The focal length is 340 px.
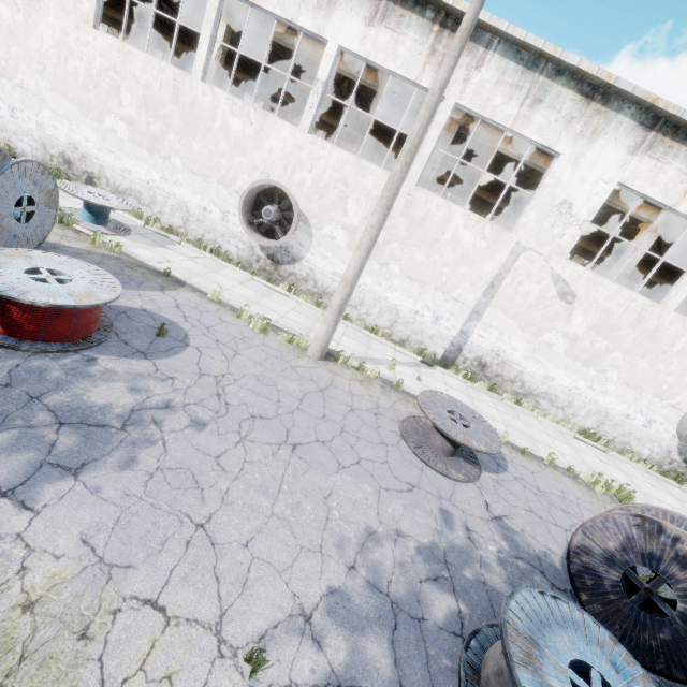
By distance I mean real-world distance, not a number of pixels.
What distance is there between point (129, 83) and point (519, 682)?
1783cm

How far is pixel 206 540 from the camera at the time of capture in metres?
4.02

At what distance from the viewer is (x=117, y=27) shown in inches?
1099

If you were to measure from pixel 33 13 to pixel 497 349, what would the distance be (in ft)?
66.8

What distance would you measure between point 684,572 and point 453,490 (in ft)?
10.9

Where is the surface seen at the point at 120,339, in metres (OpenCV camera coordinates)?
(-4.26, -0.07, 6.56)

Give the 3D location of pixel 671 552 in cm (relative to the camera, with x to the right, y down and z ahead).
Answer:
(462, 294, 484)

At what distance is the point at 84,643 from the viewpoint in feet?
9.43

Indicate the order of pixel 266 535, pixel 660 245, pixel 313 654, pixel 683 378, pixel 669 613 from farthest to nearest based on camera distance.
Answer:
pixel 660 245, pixel 683 378, pixel 669 613, pixel 266 535, pixel 313 654

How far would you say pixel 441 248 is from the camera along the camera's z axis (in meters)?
12.3

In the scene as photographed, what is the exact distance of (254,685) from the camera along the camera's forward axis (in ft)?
10.2

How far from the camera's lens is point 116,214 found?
12.9 metres

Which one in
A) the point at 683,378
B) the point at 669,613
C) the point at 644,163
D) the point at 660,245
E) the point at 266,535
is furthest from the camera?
the point at 660,245

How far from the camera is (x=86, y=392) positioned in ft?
16.9

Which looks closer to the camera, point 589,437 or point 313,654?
point 313,654

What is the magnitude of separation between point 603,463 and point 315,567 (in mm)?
12223

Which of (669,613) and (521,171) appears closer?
(669,613)

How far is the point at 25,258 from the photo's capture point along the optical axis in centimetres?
596

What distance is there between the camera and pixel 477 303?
12.7 meters

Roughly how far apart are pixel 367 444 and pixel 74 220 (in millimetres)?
10518

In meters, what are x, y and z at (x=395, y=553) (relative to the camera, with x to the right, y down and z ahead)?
(0.76, 3.05, 4.99)

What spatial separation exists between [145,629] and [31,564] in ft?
4.00

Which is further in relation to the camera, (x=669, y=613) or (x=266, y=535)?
(x=669, y=613)
